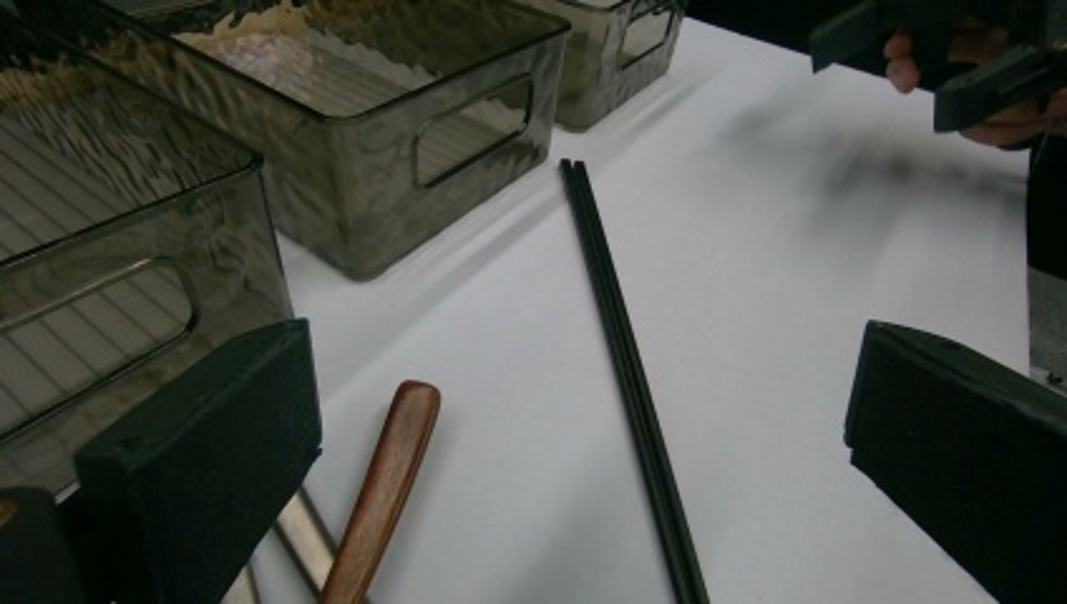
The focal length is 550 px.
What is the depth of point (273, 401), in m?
0.074
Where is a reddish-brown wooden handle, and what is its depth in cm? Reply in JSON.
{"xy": [416, 401], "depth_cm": 18.0}
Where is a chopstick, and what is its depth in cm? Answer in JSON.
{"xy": [673, 527], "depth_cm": 17.3}
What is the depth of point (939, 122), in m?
0.243
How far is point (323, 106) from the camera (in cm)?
33.7
